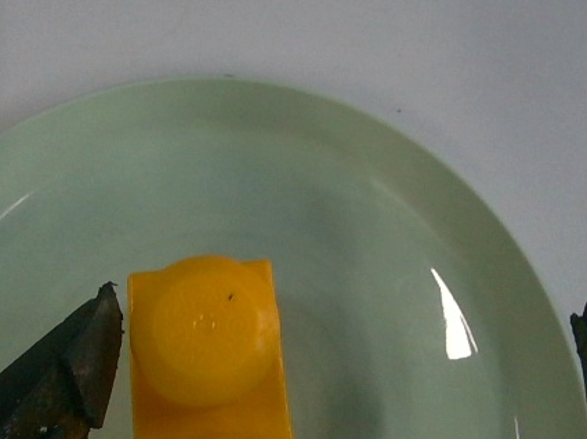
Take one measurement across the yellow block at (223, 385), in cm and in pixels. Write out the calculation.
Physical size: about 2.7 cm
Endpoints: (132, 390), (285, 383)
Size in pixels = sqrt((285 - 132)^2 + (390 - 383)^2) = 153 px
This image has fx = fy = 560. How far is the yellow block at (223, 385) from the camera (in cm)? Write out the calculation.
Distance from the camera = focal length * physical size / size in pixels = 560 * 2.7 / 153 = 9.9 cm
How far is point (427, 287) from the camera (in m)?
0.161
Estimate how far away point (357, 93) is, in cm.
19.4
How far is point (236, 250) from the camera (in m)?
0.156
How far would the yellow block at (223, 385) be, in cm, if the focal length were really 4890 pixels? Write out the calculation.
Distance from the camera = focal length * physical size / size in pixels = 4890 * 2.7 / 153 = 86.3 cm
